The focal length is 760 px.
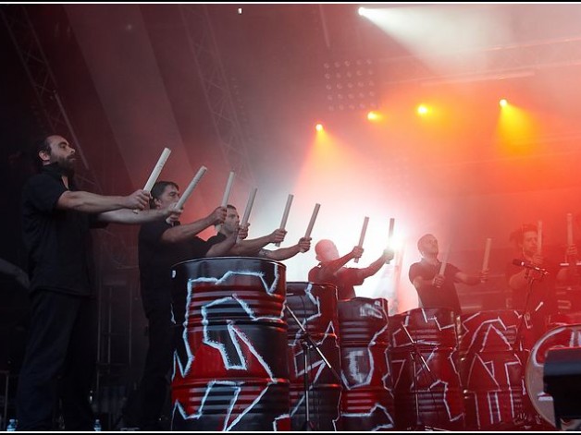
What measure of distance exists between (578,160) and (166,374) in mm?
6288

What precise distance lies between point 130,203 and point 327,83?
202 inches

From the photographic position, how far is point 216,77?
7.73 meters

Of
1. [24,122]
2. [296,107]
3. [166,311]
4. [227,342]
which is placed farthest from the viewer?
[296,107]

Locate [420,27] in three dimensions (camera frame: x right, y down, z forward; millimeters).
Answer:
(1345, -1972, 7819)

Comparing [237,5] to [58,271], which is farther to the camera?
[237,5]

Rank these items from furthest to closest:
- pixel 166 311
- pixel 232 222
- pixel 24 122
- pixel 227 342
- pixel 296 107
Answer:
pixel 296 107 > pixel 24 122 > pixel 232 222 > pixel 166 311 > pixel 227 342

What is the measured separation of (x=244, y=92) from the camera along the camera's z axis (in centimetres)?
806

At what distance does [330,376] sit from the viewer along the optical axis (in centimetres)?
391

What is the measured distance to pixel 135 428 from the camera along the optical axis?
4490mm

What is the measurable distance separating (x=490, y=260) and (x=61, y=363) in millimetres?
6620

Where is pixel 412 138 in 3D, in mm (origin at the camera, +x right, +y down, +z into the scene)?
(1431, -936, 8893)

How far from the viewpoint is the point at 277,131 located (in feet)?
28.1

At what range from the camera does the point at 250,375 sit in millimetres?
3168

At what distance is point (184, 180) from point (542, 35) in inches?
156

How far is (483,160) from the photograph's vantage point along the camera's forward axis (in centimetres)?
902

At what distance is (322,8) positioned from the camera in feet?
24.4

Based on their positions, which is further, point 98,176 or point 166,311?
point 98,176

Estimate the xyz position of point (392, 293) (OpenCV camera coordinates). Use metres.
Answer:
(1.21, 0.90, 8.98)

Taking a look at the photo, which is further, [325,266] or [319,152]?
[319,152]

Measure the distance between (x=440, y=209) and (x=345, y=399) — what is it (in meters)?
5.41

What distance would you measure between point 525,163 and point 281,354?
21.1ft

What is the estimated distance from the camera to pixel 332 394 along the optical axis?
12.8ft
